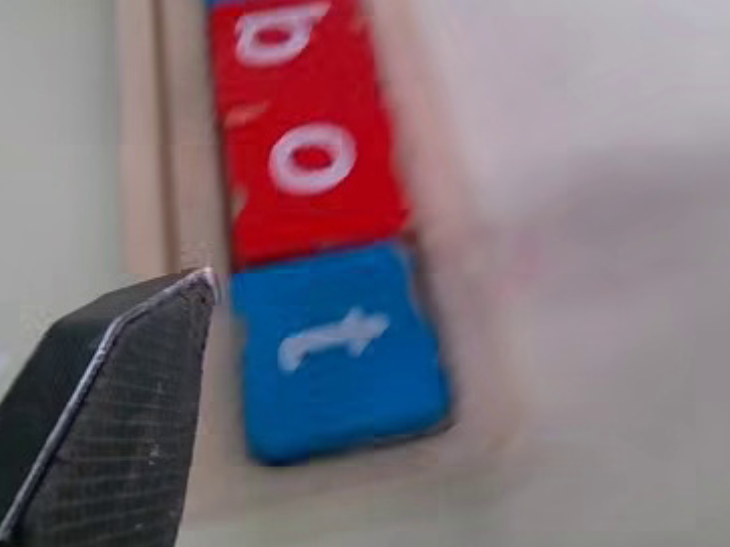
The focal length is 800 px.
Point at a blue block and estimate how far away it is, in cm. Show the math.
Location: (342, 367)
Opposite edges: (314, 258), (355, 447)
Span in the image = sqrt((355 - 314)**2 + (447 - 258)**2) = 193 px
True span ~ 3.3 cm
Distance from the camera = focal length * true span / span in the image = 800 * 3.3 / 193 = 13.7 cm
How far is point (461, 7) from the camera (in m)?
0.180
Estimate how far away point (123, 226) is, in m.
0.152
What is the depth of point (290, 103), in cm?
15.5
